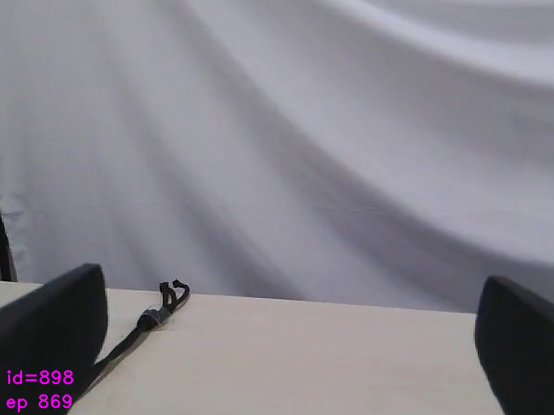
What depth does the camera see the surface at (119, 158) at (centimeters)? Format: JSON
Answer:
{"result_cm": 112}
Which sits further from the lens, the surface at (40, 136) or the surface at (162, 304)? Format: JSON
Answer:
{"result": "surface at (40, 136)"}
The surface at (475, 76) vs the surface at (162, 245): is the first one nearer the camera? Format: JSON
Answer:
{"result": true}
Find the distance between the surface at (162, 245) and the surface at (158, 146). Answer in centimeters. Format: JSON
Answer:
{"result_cm": 24}
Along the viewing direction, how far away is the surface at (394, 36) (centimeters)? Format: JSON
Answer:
{"result_cm": 89}
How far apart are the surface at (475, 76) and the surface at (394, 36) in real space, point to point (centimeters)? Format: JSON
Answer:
{"result_cm": 17}
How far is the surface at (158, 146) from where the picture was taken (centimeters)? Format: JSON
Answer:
{"result_cm": 109}
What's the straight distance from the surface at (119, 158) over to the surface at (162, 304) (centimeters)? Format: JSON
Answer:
{"result_cm": 52}
